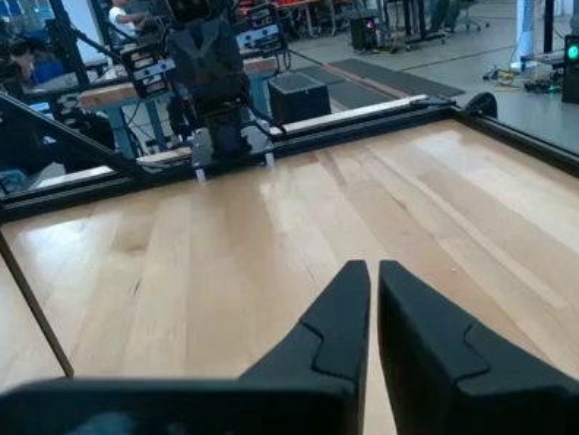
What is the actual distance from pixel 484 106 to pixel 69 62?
2.194 meters

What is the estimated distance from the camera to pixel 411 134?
0.733 meters

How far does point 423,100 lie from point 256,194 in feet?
1.228

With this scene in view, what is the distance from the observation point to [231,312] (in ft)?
1.342

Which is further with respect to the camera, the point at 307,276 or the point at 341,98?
the point at 341,98

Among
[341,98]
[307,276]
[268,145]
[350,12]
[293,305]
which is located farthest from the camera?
[350,12]

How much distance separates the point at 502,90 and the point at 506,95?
6.86 inches

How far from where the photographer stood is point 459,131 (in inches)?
27.64

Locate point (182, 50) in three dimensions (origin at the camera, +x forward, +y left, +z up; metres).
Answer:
(0.526, 0.117, 0.184)

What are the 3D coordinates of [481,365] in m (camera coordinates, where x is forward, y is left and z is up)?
(0.060, -0.025, -0.019)

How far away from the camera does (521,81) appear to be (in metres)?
3.985

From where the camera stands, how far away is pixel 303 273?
439 mm

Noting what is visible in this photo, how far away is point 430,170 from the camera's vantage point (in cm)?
59.0

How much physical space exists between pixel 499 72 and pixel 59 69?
357.7cm

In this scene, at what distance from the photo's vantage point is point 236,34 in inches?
22.78

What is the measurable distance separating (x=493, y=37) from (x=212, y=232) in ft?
18.471

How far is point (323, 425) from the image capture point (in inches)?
1.32

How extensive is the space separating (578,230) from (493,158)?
197 mm

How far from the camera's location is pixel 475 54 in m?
4.765

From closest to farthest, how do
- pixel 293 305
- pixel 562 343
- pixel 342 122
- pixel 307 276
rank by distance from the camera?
pixel 562 343 → pixel 293 305 → pixel 307 276 → pixel 342 122

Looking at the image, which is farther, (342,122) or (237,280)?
(342,122)

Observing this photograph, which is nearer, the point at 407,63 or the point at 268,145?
the point at 268,145

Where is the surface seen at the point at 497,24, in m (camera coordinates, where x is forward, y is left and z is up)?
(5.462, -2.538, 2.353)
